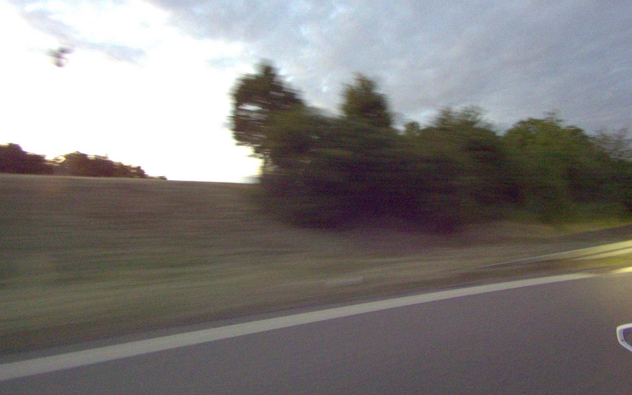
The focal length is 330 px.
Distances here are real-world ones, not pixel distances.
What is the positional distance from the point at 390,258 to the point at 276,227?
11.4 feet

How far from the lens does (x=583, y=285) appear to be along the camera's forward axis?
5772 millimetres

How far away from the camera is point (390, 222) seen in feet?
36.7

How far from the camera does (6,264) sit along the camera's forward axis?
570 cm

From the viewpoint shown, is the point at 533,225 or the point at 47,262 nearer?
the point at 47,262

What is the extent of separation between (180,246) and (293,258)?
2607mm

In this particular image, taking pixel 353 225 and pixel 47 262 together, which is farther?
pixel 353 225

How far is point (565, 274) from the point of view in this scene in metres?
6.62

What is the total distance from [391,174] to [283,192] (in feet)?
11.7

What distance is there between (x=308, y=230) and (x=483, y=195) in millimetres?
9645

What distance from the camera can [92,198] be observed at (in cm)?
856

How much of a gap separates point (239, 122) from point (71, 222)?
377 inches

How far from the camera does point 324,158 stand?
9704 mm

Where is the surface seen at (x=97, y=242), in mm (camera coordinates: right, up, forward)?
(-4592, -913, 6925)

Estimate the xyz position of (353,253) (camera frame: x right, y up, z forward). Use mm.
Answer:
(1020, -1450, 8940)

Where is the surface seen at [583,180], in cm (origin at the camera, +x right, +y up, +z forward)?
(1673, 99, 2056)

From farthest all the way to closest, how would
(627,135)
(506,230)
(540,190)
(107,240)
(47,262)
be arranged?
(627,135) > (540,190) > (506,230) > (107,240) > (47,262)

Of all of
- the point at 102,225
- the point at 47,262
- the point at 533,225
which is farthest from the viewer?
the point at 533,225

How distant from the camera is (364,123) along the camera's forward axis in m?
11.4

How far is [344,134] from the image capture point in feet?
34.9

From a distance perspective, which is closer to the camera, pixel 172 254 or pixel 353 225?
pixel 172 254

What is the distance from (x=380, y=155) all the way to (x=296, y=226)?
3.49 m

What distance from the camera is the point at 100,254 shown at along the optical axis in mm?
6507
